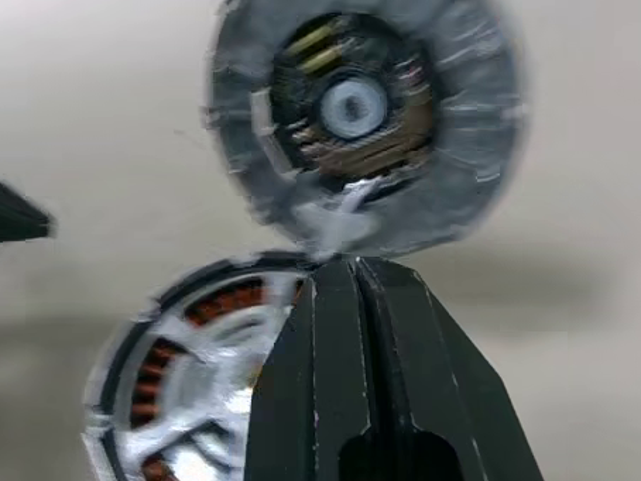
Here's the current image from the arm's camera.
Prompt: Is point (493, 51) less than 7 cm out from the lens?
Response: No

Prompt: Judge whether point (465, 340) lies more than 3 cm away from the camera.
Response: Yes

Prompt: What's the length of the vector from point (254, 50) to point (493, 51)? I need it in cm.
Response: roughly 6.6 cm

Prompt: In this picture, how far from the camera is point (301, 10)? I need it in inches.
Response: It's 5.8 in away.

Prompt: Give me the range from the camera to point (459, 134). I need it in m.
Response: About 0.147 m.

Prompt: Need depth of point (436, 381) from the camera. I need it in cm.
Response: 6.9 cm from the camera.

